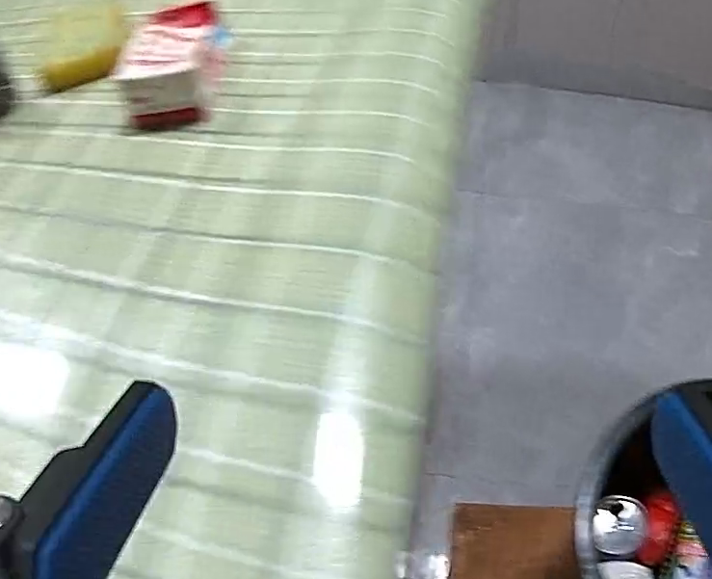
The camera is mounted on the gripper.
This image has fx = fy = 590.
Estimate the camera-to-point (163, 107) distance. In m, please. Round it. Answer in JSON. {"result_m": 0.32}
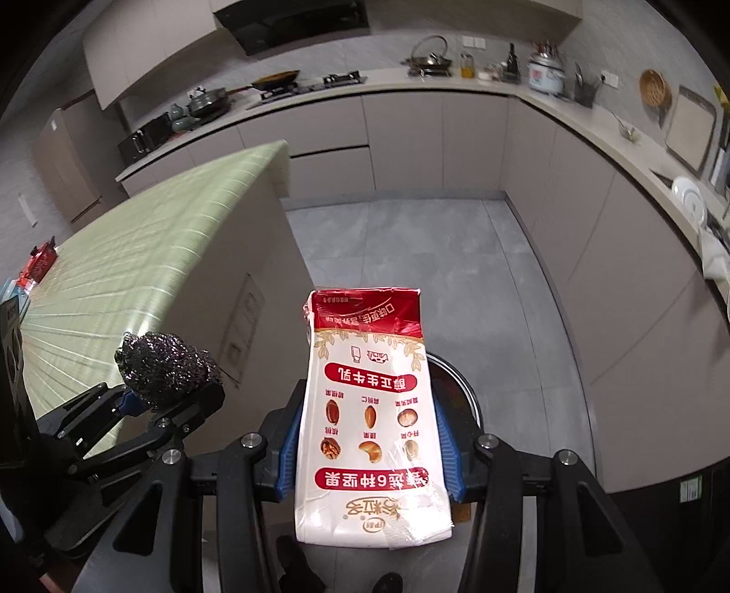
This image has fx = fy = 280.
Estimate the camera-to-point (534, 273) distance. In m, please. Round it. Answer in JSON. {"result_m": 1.26}
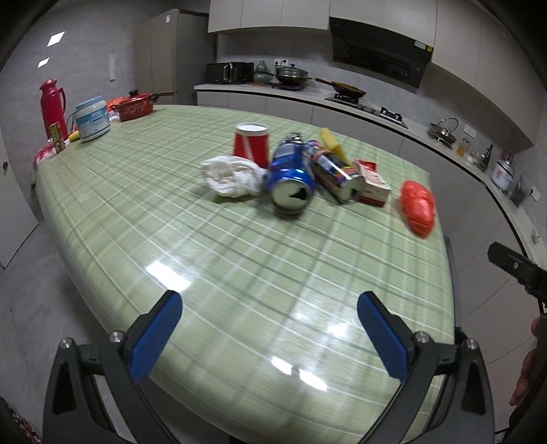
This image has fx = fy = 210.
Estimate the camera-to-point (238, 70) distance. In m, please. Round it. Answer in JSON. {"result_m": 1.62}
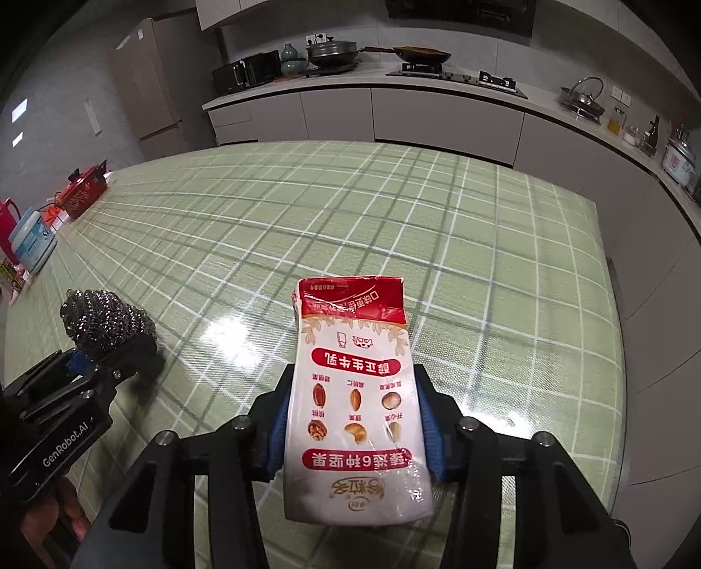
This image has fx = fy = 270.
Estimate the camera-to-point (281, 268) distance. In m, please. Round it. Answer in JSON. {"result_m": 0.19}
